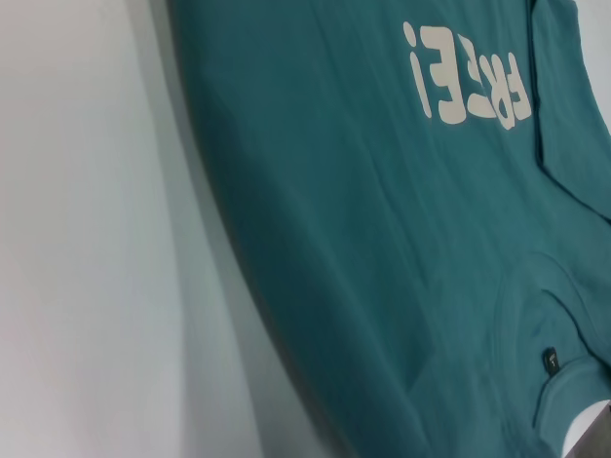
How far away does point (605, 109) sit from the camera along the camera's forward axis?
62.4 centimetres

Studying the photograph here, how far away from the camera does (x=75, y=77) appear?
0.564 ft

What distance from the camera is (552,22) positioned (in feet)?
1.651

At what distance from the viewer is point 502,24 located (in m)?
0.423

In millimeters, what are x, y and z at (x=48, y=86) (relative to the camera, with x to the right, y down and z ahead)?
(-71, -39, 165)

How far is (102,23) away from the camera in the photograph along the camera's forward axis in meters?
0.182

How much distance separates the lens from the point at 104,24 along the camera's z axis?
0.599ft

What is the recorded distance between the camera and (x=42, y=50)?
0.541 feet

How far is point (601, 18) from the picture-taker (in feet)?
2.348

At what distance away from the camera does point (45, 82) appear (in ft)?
0.539
